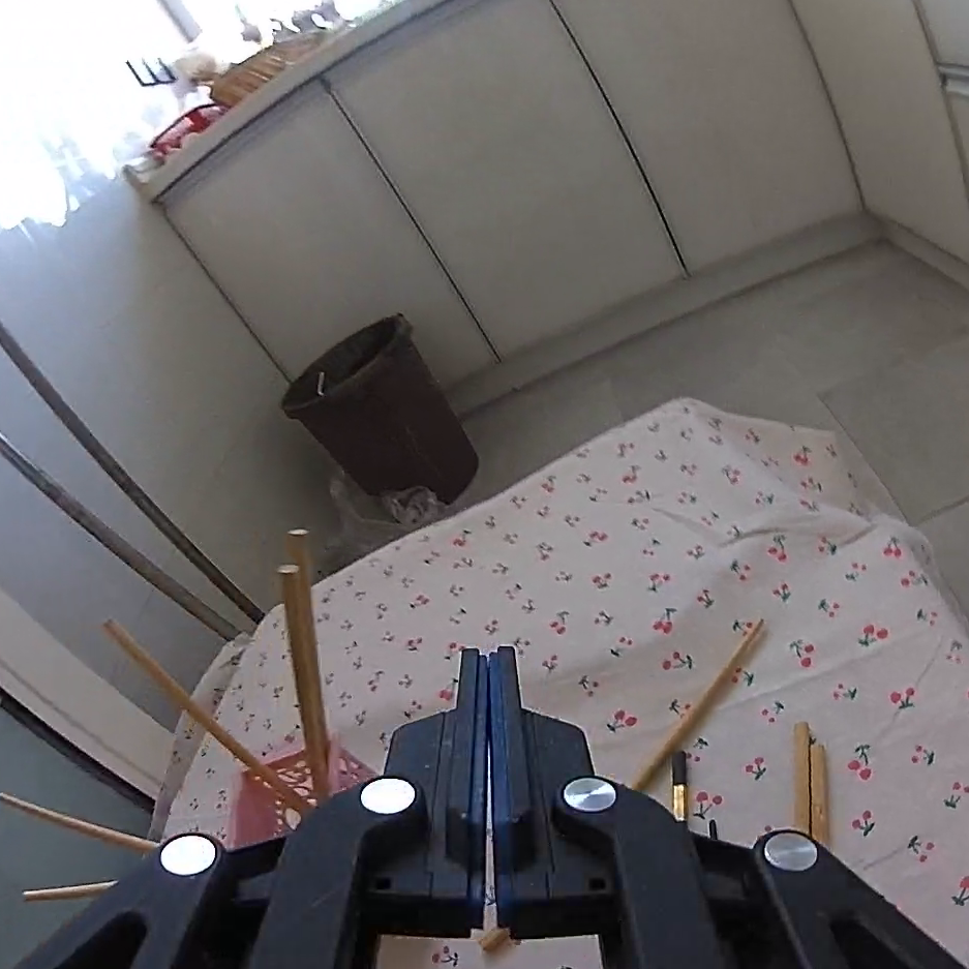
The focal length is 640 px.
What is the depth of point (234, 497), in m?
0.99
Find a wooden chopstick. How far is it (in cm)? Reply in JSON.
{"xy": [703, 705], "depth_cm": 32.6}
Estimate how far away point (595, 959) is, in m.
0.25
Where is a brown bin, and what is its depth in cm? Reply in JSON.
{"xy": [370, 397], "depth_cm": 96.9}
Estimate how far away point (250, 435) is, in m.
1.08
